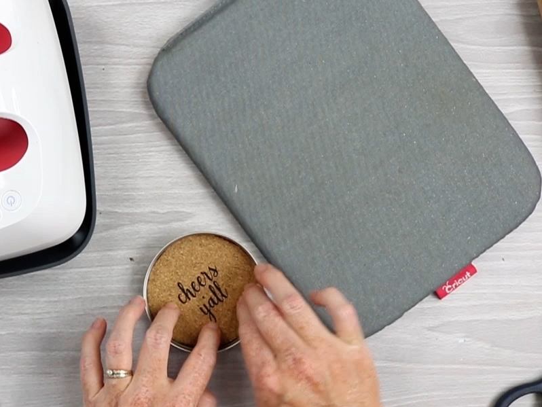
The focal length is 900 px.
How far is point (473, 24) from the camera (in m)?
0.726
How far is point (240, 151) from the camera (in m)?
0.701
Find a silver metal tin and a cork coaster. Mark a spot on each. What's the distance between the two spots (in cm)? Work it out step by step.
Silver metal tin: at (161, 253), depth ~ 69.0 cm
Cork coaster: at (200, 285), depth ~ 68.7 cm
Difference in the image plane ~ 3.9 cm
Depth difference = 69.0 - 68.7 = 0.3 cm
Distance = sqrt(difference in the image plane**2 + depth difference**2) = sqrt(3.9**2 + 0.3**2) = 3.9 cm
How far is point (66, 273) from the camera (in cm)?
71.2
